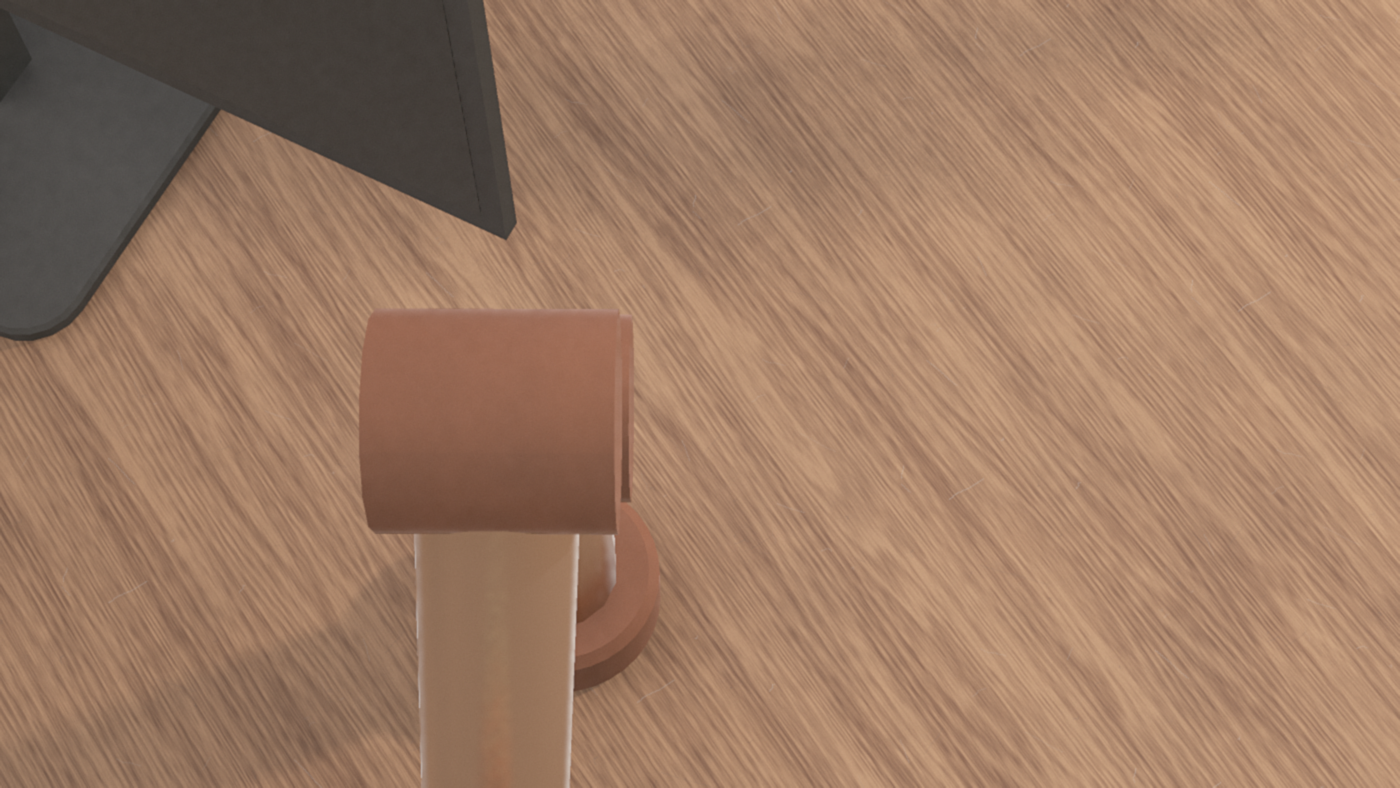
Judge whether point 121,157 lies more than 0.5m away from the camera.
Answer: yes
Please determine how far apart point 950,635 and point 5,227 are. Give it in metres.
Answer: Approximately 0.427m.
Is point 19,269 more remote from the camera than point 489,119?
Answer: yes
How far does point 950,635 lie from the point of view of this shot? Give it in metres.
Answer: Looks like 0.884m.
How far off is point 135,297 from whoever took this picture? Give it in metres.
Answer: Approximately 0.942m.
